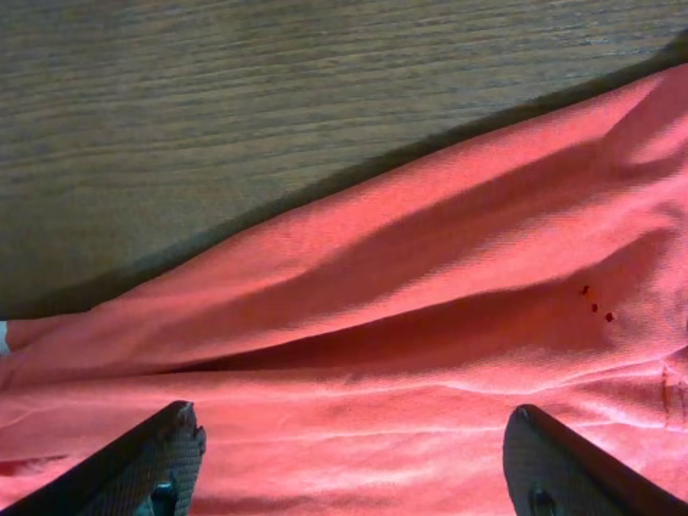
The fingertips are 11 cm off the table.
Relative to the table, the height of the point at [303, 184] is 0 cm.
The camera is 18 cm above the table.
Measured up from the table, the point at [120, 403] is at 3 cm.
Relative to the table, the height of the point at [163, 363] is 2 cm.
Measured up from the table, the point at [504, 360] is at 2 cm.
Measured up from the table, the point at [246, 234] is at 0 cm.
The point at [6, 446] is 3 cm above the table.
